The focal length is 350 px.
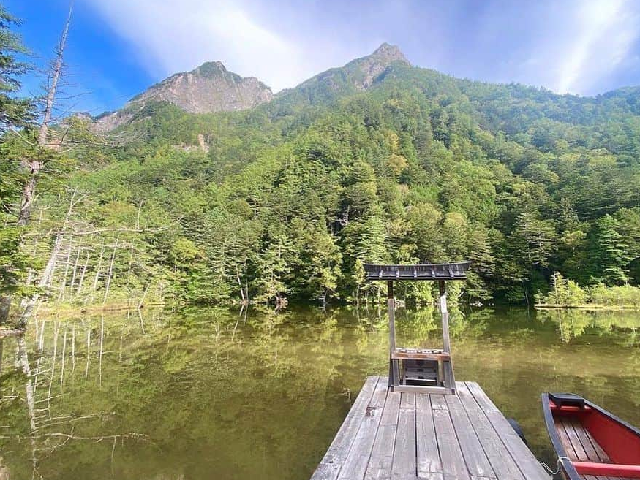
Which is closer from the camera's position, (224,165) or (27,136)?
(27,136)

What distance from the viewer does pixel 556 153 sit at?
54.8 m

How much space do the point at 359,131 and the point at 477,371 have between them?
5522 centimetres

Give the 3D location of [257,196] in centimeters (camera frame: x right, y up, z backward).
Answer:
(-834, 593, -4653)

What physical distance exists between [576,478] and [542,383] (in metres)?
6.72

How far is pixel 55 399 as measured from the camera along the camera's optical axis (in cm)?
775

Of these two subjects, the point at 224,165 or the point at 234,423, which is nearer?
the point at 234,423

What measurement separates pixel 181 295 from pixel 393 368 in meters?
31.1

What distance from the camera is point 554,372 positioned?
9203 mm

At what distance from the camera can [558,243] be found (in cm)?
3185

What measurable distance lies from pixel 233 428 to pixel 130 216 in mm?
37233

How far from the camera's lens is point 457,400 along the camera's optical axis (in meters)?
5.08

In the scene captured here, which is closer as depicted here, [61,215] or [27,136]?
[27,136]

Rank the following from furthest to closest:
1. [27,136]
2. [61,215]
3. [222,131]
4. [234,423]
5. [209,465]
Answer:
1. [222,131]
2. [61,215]
3. [27,136]
4. [234,423]
5. [209,465]

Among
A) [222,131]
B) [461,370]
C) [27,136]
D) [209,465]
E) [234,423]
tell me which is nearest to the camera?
[209,465]

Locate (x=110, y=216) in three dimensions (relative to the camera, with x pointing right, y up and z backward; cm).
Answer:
(-1659, 195, -2772)

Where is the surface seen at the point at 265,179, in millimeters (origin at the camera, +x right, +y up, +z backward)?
(-8021, 9144, -51230)

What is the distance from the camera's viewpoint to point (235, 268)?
3316cm

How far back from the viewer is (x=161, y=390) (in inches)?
331

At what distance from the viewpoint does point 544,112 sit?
72226mm

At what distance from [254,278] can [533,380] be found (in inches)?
1071

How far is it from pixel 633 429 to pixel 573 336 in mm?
12961

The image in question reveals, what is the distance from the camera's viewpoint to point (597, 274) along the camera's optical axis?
28398 millimetres
